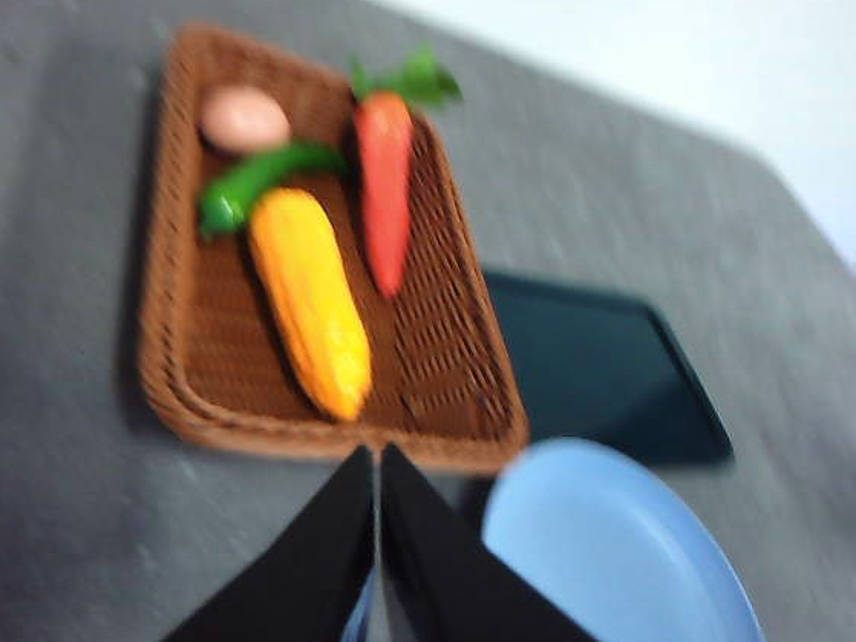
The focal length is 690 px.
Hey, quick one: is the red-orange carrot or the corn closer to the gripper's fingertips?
the corn
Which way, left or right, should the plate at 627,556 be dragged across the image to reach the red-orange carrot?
left
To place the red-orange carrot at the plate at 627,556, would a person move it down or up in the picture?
down
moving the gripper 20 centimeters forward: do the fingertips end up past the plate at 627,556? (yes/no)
no
